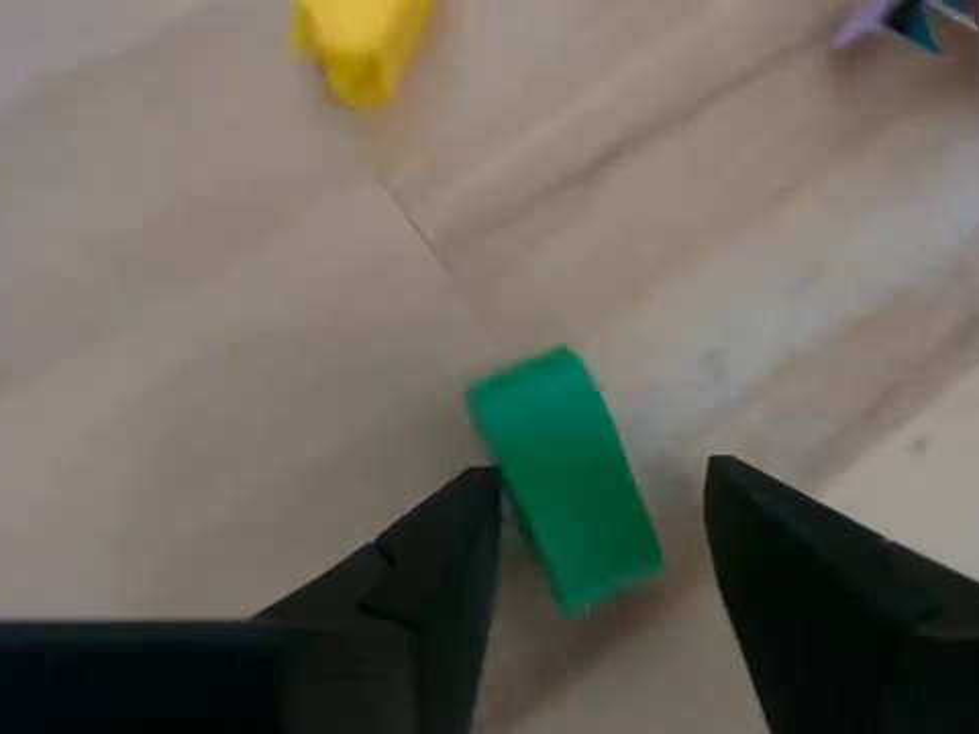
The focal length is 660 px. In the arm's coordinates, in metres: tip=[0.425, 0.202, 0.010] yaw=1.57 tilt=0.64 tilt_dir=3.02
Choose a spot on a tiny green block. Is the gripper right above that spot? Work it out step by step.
Tiny green block: at (565, 480)
Spot straight below the gripper: (601, 484)
Gap right in the image: about -0.008 m
Gap up in the image: about -0.001 m
Image right, in the arm's axes = (cos(yaw), sin(yaw)) = (cos(1.57), sin(1.57)) = (0.001, 1.000)
Image up, in the arm's axes = (-sin(yaw), cos(yaw)) = (-1.000, 0.001)
Move = gap right * image right + gap up * image up = -0.008 * (0.001, 1.000) + (-0.001) * (-1.000, 0.001) = (0.001, -0.008) m
Target = tip + move = (0.425, 0.202) + (0.001, -0.008) = (0.426, 0.194) m
Length of the move = sqrt(0.001^2 + (-0.008)^2) = 0.008 m
Lined up (within 0.02 m)? 0.008 < 0.02, so yes
